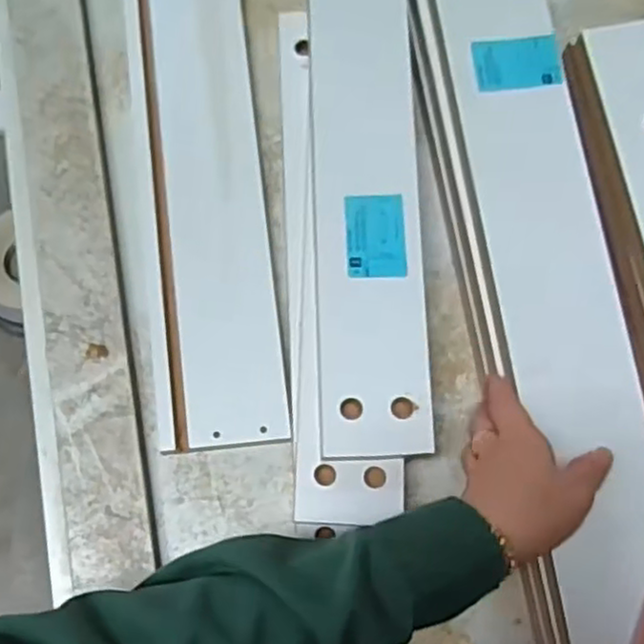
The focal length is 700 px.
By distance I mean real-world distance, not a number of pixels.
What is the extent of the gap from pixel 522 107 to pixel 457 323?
6.03 inches

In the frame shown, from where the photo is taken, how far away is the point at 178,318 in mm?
507

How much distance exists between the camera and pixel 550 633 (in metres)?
0.446

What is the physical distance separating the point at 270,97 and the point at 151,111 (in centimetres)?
9.6

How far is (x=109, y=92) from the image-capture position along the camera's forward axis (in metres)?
0.580

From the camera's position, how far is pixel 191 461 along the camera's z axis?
48.9cm

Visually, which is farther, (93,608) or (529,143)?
(529,143)

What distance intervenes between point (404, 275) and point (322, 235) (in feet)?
0.211

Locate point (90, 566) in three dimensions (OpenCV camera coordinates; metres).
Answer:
(-0.157, 0.166, 0.441)

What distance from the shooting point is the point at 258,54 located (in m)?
0.601

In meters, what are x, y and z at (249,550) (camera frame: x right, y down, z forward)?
(-0.037, 0.117, 0.342)

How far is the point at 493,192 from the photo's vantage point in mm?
554

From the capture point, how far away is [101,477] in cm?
46.2

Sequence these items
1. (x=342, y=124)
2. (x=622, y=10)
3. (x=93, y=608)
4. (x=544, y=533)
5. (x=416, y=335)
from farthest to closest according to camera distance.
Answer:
(x=622, y=10)
(x=342, y=124)
(x=416, y=335)
(x=544, y=533)
(x=93, y=608)

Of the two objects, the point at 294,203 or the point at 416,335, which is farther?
the point at 294,203

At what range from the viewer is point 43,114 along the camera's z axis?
1.806ft

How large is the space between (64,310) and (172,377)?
0.313ft

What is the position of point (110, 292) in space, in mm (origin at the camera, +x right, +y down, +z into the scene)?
(-157, -21, 508)

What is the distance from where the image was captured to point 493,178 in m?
0.553

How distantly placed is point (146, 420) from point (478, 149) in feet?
1.011

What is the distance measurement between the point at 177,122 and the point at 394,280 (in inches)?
8.38

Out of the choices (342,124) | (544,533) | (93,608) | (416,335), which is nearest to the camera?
(93,608)

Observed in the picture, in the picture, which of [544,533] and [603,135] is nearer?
[544,533]
